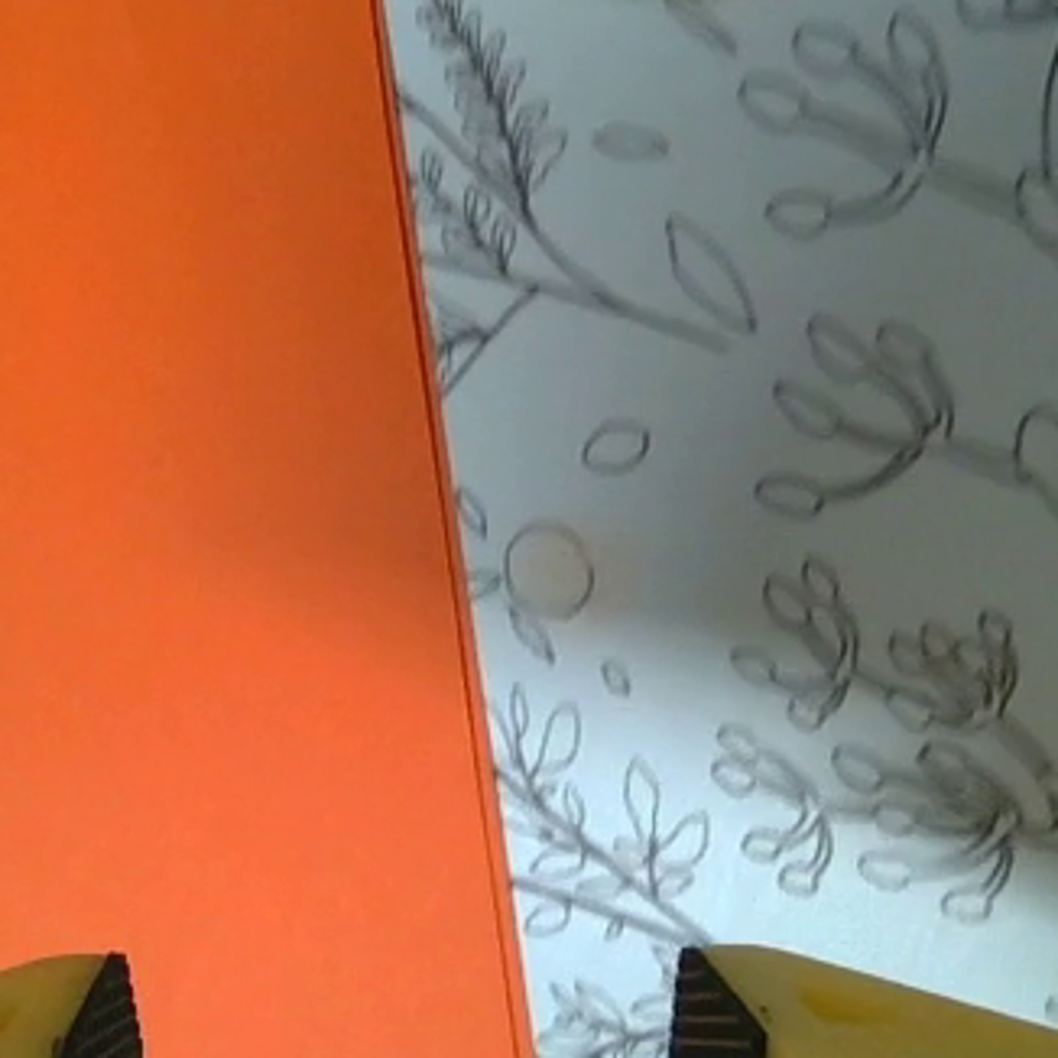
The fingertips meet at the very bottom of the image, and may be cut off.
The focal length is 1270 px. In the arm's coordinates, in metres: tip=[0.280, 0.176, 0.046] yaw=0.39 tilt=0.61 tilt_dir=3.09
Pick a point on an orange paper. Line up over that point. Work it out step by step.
Orange paper: at (63, 79)
Spot straight below the gripper: (600, 828)
Gap right in the picture ≈ -0.063 m
Gap up in the picture ≈ 0.076 m
Picture right, in the arm's axes = (cos(yaw), sin(yaw)) = (cos(0.39), sin(0.39)) = (0.925, 0.380)
Picture up, in the arm's axes = (-sin(yaw), cos(yaw)) = (-0.380, 0.925)
Move = gap right · picture right + gap up · picture up = -0.063 · (0.925, 0.380) + 0.076 · (-0.380, 0.925) = (-0.087, 0.046) m
Target = tip + move = (0.280, 0.176) + (-0.087, 0.046) = (0.193, 0.222) m
Distance to move = √((-0.087)² + 0.046²) = 0.098 m
Lined up before the move (within 0.02 m)? 0.098 ≥ 0.02, so no
